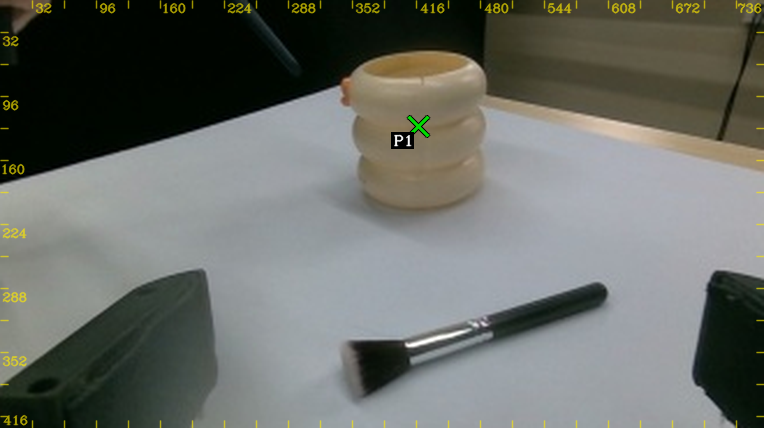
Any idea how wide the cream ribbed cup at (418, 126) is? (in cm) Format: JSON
{"estimate_cm": 10}

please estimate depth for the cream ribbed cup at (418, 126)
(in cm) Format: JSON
{"estimate_cm": 34}

